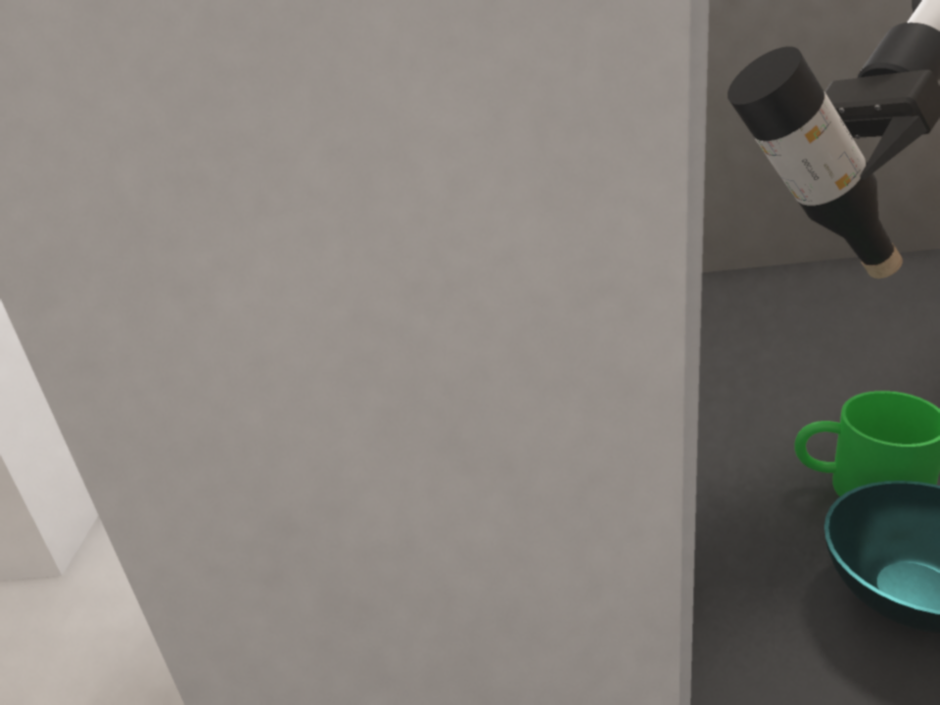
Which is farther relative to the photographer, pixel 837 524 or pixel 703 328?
pixel 703 328

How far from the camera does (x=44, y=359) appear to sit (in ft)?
0.755

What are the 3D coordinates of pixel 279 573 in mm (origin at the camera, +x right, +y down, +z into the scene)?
(-60, 70, 257)

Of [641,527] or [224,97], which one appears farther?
[641,527]

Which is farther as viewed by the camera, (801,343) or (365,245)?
(801,343)

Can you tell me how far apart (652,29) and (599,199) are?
0.114 feet

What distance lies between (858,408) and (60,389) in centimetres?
70.4

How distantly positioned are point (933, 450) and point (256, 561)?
626 millimetres

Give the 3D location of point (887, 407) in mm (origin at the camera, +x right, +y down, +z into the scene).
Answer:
(386, 51, 752)

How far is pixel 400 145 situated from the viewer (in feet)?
0.575

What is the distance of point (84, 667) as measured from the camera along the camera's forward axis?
1465mm

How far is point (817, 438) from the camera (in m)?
0.824

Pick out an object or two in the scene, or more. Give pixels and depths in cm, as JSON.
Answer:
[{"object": "mug", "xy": [876, 455], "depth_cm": 69.3}]

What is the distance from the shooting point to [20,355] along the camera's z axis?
1.608 metres

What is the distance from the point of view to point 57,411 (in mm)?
240

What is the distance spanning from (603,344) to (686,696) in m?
0.132

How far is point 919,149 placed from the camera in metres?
1.083

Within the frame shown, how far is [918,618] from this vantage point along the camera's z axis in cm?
57.2
